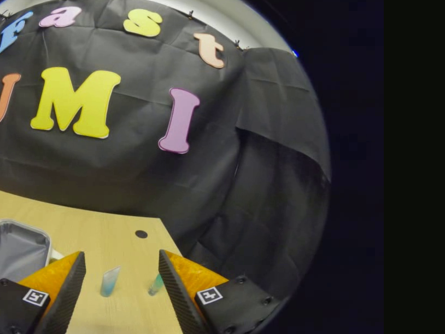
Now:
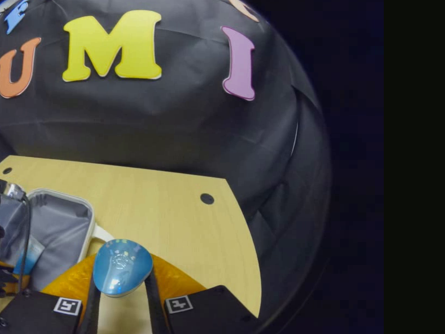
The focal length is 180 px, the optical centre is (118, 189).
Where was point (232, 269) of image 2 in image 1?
hidden
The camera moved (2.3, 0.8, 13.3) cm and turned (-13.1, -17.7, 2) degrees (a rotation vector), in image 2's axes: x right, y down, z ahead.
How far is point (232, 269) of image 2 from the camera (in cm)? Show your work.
Same point in image 1: hidden, so can't triangulate
Depth ≈ 34.3 cm
